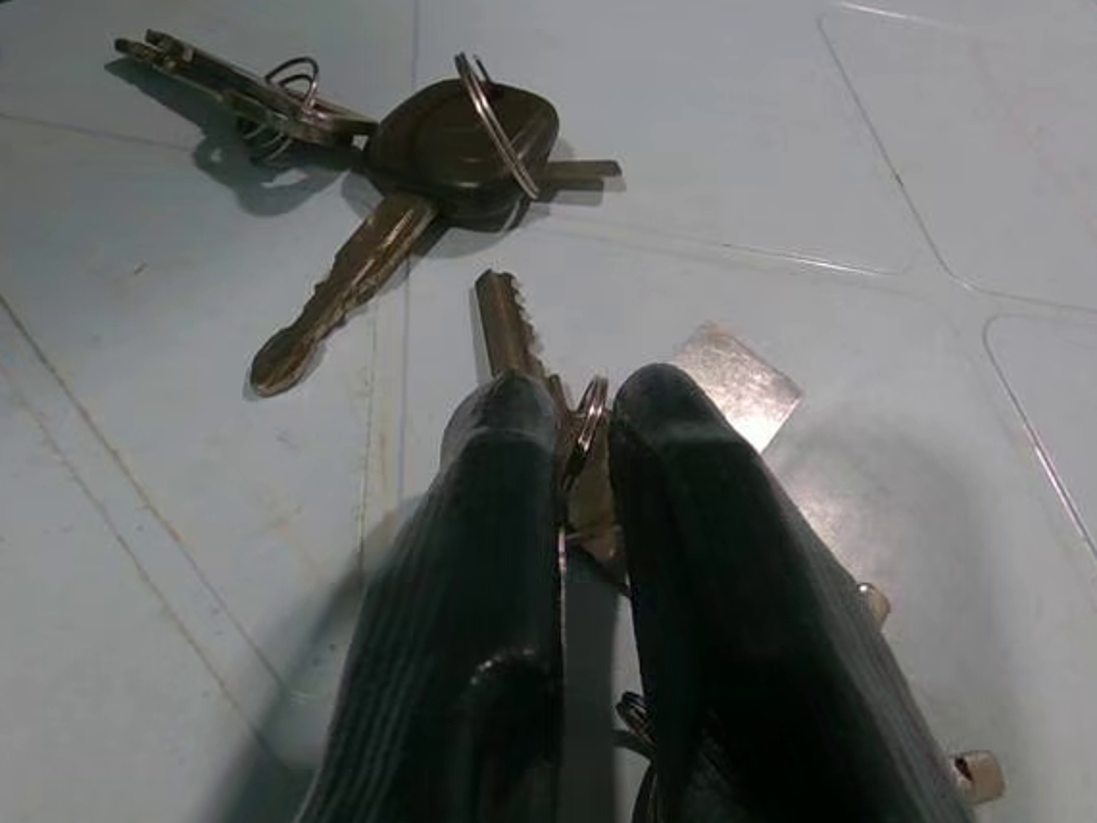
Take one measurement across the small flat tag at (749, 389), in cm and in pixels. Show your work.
Actual size ≈ 2.1 cm
Edges: (694, 334), (784, 424)
Size in pixels = √((784 - 694)² + (424 - 334)²) = 127 px
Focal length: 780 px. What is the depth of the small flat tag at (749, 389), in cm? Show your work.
Distance = focal length · actual size / size in pixels = 780 · 2.1 / 127 = 12.9 cm
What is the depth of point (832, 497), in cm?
11.8
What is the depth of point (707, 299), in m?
0.139
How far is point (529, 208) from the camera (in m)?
0.148
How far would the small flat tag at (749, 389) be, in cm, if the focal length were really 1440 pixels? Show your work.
Distance = focal length · actual size / size in pixels = 1440 · 2.1 / 127 = 23.8 cm
